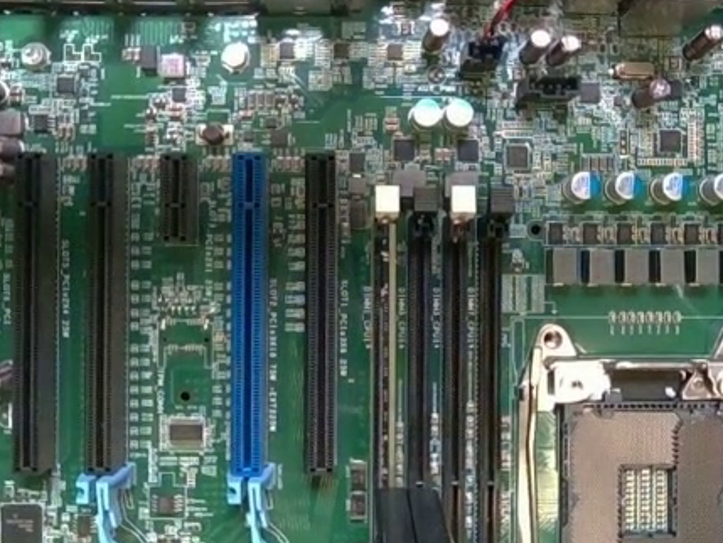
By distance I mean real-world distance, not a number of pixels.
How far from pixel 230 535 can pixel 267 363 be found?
0.05 m

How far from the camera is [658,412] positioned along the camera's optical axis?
0.20m

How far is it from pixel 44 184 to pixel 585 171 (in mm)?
158

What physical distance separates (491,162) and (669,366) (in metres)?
0.08

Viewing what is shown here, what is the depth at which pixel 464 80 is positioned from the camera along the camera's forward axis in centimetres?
19.6

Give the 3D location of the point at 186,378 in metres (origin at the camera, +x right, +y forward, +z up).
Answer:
(-0.051, 0.195, -0.031)

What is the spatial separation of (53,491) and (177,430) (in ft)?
0.13

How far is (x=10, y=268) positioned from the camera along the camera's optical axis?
19.2 cm

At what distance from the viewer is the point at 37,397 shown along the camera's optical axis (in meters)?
0.19

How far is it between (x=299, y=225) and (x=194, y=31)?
65 millimetres

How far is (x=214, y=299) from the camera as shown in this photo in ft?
0.64

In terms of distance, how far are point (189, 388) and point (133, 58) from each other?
0.10 metres

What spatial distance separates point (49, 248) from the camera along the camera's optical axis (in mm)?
191

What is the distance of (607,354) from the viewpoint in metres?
0.20

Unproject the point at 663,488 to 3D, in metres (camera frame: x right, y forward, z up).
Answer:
(0.089, 0.196, -0.064)

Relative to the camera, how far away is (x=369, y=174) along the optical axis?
0.642ft

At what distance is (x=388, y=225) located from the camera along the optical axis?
0.19m

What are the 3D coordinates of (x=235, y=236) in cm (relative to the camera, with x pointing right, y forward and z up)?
(-3.6, 18.8, 1.0)
